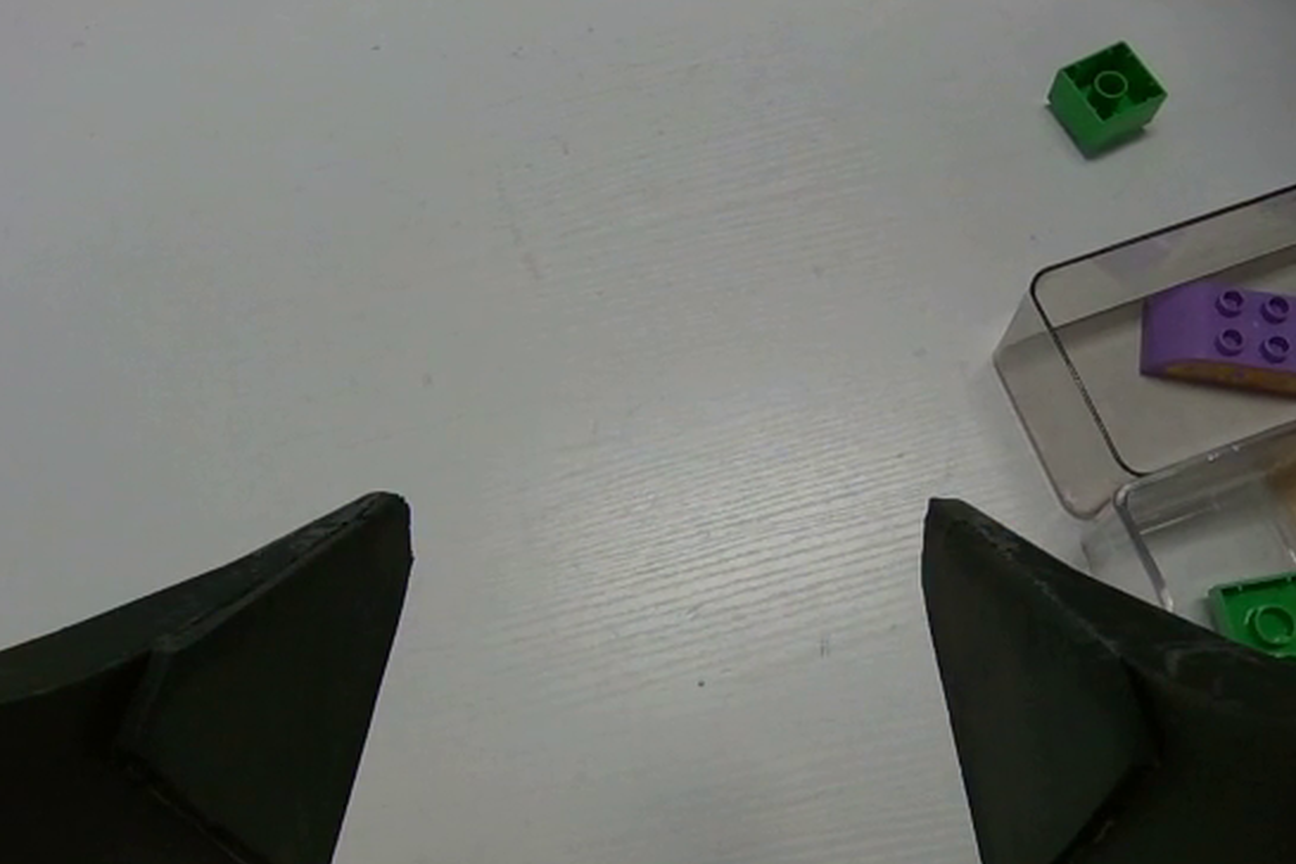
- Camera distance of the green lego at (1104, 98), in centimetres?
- 37.6 cm
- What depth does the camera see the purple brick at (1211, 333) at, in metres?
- 0.342 m
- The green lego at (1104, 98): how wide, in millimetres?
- 40 mm
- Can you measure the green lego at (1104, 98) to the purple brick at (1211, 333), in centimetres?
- 10.7 cm
